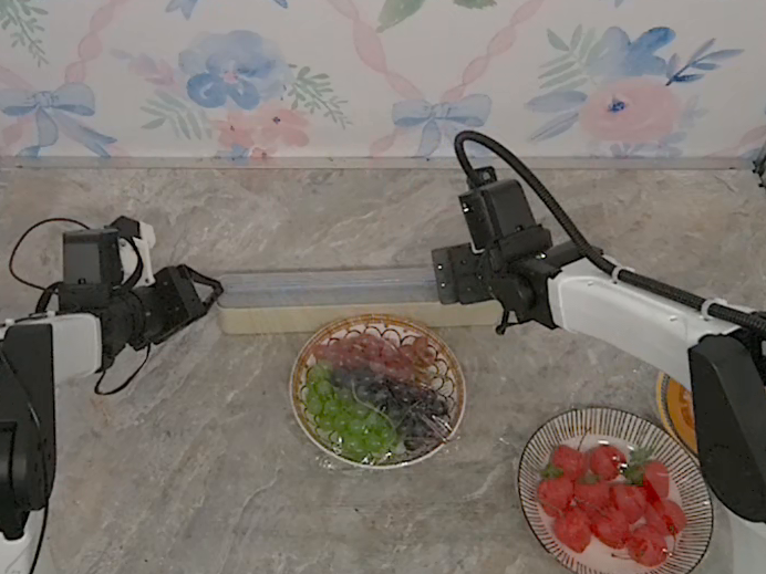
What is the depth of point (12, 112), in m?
1.197
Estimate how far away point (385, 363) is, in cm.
97.6
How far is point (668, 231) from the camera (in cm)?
116.0
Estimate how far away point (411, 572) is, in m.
0.867
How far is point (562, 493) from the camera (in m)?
0.876
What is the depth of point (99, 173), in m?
1.230
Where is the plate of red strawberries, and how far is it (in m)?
(616, 499), 0.871 m
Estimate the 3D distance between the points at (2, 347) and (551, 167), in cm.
88.3
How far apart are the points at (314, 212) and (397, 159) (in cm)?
17.8
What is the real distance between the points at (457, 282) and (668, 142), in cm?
52.4
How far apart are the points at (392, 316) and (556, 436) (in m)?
0.233
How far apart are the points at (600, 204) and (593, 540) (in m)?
0.508
